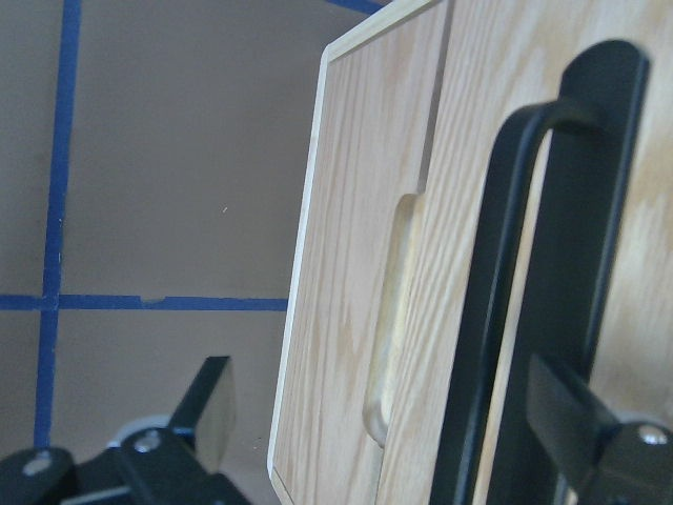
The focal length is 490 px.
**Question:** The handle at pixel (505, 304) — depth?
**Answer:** 13.5 centimetres

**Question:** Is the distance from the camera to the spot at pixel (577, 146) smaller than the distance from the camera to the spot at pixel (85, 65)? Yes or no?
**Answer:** Yes

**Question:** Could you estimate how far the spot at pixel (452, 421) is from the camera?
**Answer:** 14.4 centimetres

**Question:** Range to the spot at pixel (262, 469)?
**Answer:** 39.8 centimetres

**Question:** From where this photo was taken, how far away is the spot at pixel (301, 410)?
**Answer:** 34.3 centimetres

